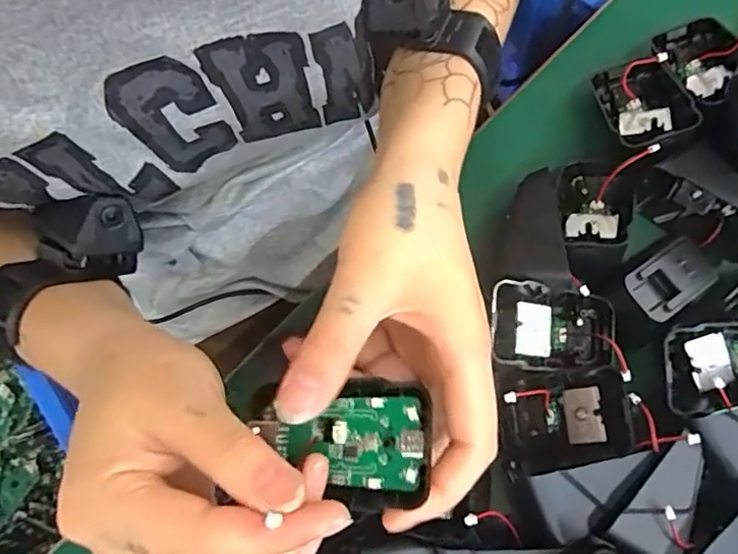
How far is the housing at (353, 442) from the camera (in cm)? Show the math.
Edge pixels: (250, 425), (430, 425)
Physical size ≈ 6.5 cm
Apparent size = 430 - 250 = 180 px
Focal length ≈ 590 px
Depth = focal length * physical size / apparent size = 590 * 6.5 / 180 = 21.3 cm
